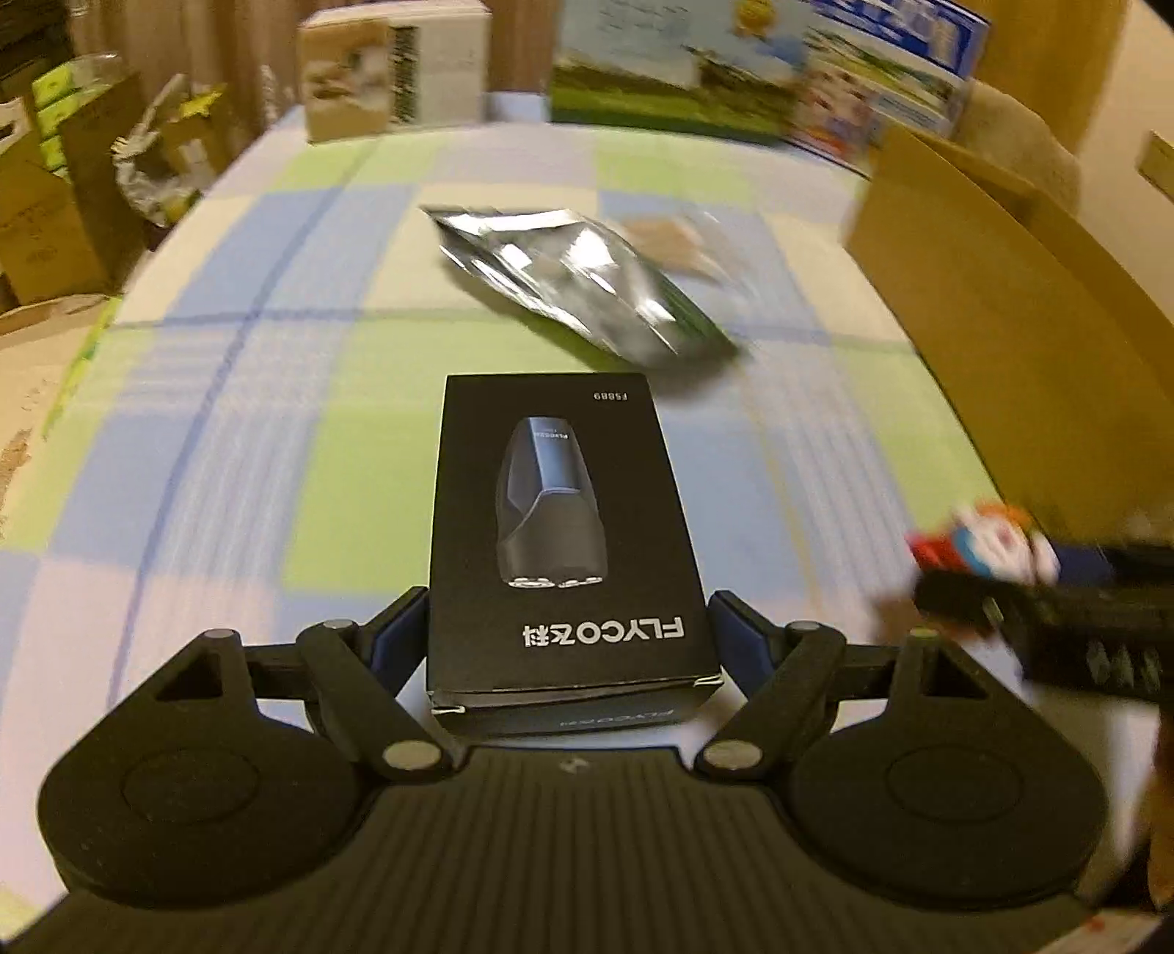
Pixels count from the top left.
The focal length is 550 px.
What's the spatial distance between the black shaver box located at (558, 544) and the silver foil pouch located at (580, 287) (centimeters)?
17.7
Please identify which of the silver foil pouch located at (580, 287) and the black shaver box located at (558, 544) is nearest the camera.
black shaver box
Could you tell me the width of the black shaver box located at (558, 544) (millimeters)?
68
